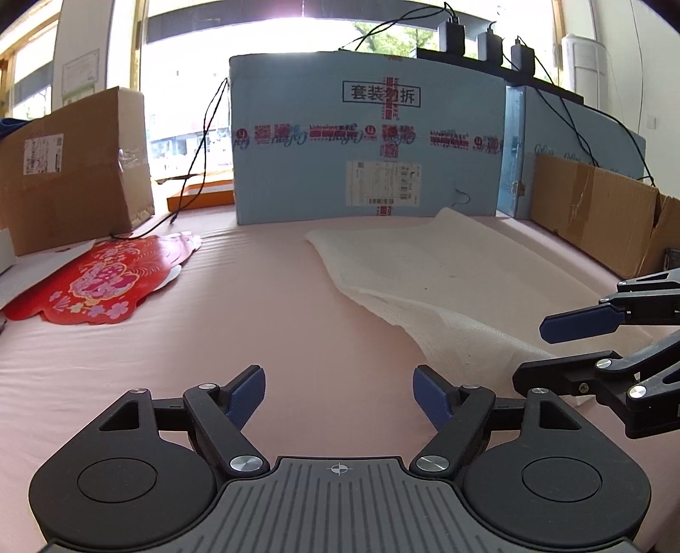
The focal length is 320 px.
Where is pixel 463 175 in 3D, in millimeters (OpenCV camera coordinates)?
(221, -214, 518)

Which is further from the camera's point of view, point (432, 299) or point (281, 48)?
point (281, 48)

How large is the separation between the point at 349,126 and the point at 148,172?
44.5 cm

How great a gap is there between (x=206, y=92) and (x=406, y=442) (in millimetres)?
3025

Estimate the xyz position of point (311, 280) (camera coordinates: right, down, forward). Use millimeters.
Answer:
(-29, -14, 318)

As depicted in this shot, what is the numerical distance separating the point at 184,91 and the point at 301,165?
2.654m

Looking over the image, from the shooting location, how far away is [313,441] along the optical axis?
151 mm

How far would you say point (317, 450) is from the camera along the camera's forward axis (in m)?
0.146

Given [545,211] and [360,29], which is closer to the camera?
[545,211]

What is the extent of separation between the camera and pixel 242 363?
0.672ft

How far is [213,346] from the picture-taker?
0.719 feet

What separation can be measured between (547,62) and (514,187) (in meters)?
2.533

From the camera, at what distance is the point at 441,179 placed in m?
0.517

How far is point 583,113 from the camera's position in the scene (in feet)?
1.506

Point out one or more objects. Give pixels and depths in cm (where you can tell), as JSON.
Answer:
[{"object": "brown cardboard box", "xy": [72, 170]}, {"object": "red paper cutting", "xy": [102, 285], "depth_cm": 29.6}, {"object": "light-blue carton", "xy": [366, 145], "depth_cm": 47.2}, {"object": "pink counter", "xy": [213, 332], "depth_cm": 23.4}]

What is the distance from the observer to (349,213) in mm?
522

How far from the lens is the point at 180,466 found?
53 millimetres

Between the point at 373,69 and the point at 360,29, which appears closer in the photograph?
the point at 373,69
